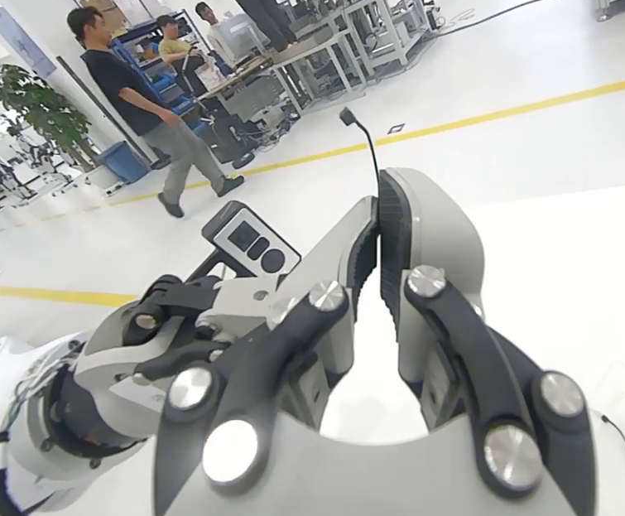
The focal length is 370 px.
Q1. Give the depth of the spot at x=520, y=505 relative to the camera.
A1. ~5.6 cm.

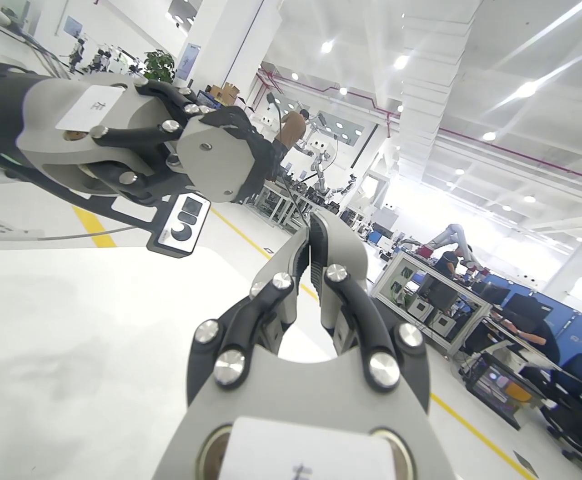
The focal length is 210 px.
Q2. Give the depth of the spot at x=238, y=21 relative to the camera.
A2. ~401.0 cm.

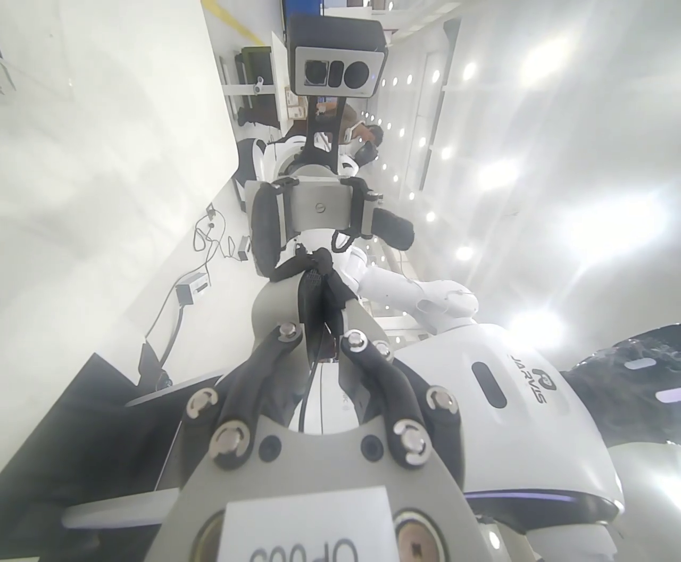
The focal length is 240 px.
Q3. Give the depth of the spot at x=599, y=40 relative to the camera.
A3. ~281.4 cm.

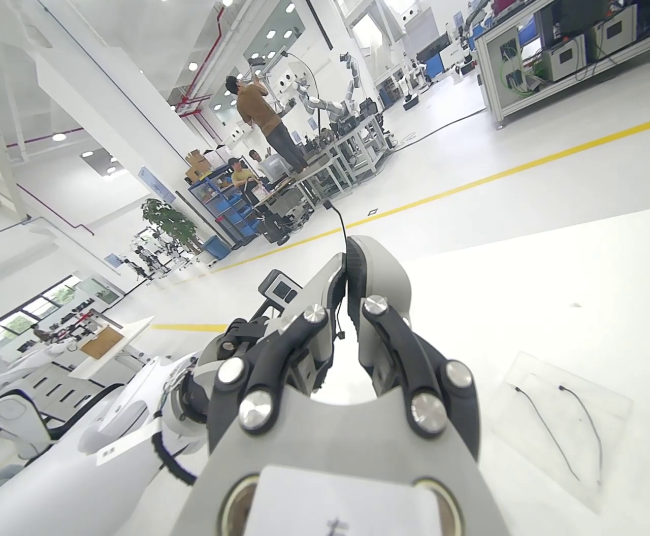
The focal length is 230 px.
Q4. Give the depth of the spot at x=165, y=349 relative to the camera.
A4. ~274.4 cm.

